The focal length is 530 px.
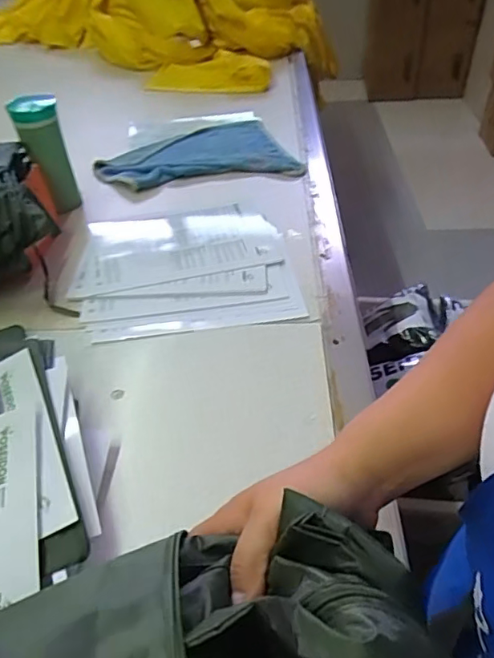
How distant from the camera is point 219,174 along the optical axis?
1026 mm

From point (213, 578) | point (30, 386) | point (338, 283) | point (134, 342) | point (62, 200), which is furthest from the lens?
point (62, 200)

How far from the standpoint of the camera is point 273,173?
1042 millimetres

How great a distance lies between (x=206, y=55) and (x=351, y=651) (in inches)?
70.03

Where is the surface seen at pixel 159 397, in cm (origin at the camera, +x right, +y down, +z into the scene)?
(-10.2, 8.0, 61.5)

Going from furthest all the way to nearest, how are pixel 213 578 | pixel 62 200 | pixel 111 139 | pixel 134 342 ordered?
pixel 111 139, pixel 62 200, pixel 134 342, pixel 213 578

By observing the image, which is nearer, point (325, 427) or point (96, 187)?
point (325, 427)

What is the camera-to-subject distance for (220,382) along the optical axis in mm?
630

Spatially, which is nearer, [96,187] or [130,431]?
[130,431]

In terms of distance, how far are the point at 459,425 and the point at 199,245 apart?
0.570 metres

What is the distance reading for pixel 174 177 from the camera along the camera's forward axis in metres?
1.011

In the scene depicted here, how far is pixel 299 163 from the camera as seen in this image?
1.074 m

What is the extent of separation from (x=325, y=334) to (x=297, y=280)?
11.4cm

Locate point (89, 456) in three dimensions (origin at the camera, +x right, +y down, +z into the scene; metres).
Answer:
(-0.159, 0.128, 0.530)

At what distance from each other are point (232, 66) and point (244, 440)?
1276 mm

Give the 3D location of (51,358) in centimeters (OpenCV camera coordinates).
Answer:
(-21.3, 3.2, 57.2)

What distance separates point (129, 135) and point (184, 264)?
55.8 centimetres

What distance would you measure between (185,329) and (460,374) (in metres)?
0.423

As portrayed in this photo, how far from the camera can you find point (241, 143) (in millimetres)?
1141

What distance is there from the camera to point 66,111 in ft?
3.405

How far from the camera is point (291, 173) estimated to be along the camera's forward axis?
1.044m

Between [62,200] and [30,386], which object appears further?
[62,200]

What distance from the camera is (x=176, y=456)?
1.825ft
